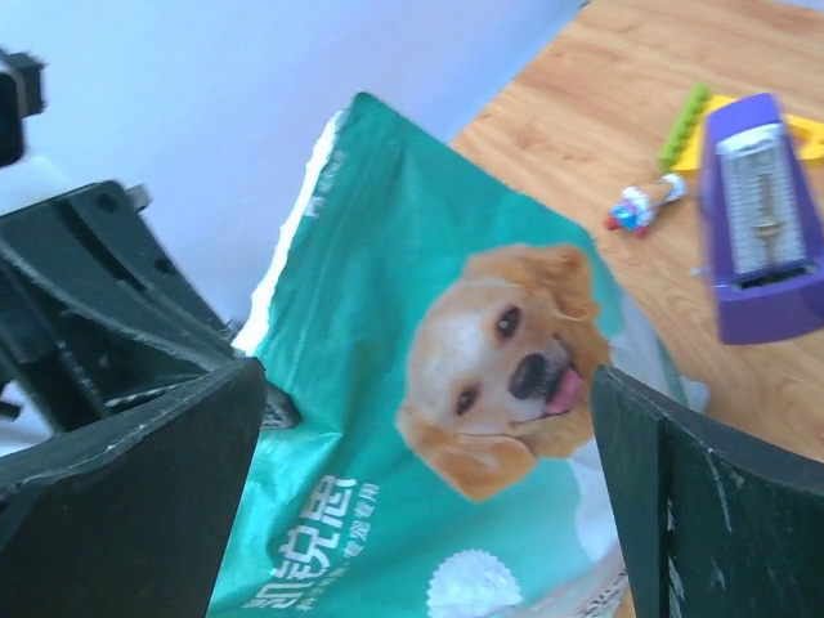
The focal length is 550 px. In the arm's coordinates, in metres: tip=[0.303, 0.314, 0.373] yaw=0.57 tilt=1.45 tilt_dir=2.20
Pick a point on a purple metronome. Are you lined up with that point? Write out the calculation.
Purple metronome: at (773, 273)
Going straight down, the gripper lands at: (583, 491)
Offset right in the picture ≈ 0.125 m
Offset up in the picture ≈ 0.172 m
Picture right, in the arm's axes = (cos(yaw), sin(yaw)) = (cos(0.57), sin(0.57)) = (0.842, 0.540)
Picture up, in the arm's axes = (-sin(yaw), cos(yaw)) = (-0.540, 0.842)
Move = offset right × picture right + offset up × picture up = 0.125 × (0.842, 0.540) + 0.172 × (-0.540, 0.842) = (0.012, 0.212) m
Goal = tip + move = (0.303, 0.314) + (0.012, 0.212) = (0.315, 0.526) m
Length of the move = √(0.012² + 0.212²) = 0.212 m
Lined up (within 0.02 m)? 0.212 ≥ 0.02, so no
